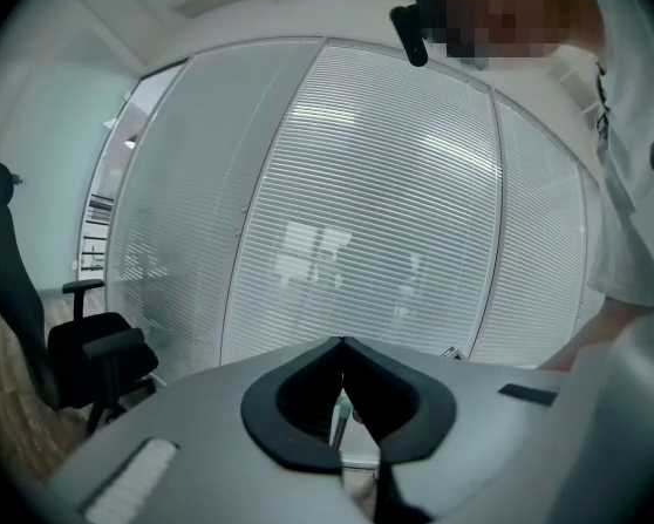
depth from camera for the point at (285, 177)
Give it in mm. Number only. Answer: 676
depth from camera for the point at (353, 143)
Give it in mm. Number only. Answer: 651
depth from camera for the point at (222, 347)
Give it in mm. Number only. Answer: 695
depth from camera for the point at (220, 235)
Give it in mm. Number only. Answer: 690
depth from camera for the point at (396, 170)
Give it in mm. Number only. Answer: 641
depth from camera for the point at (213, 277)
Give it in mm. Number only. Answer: 696
